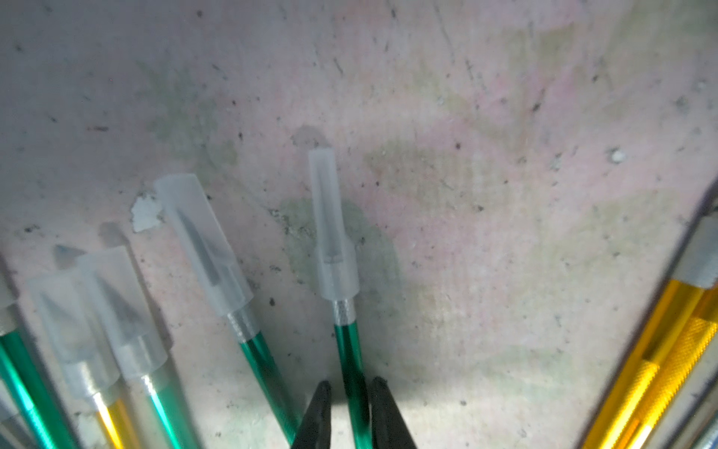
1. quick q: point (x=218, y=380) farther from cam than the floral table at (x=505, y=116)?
Yep.
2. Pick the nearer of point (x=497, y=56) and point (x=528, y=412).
Point (x=497, y=56).
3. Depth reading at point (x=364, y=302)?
3.3 inches.
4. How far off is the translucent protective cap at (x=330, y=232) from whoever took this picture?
3.0 inches.
